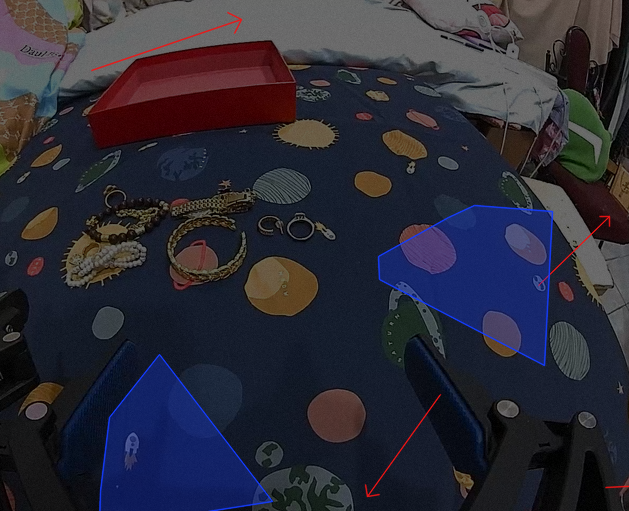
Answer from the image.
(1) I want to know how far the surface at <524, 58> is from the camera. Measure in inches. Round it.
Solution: 29 inches
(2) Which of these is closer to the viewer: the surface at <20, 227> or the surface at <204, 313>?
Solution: the surface at <204, 313>
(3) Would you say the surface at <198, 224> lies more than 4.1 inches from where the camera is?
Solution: yes
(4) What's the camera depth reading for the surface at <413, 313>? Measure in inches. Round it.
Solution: 8 inches
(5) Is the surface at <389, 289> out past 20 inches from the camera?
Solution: no
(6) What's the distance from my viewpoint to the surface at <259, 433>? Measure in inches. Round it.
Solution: 6 inches
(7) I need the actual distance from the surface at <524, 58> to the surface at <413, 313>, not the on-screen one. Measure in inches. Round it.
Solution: 41 inches
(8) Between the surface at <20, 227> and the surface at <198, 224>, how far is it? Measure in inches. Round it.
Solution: 8 inches
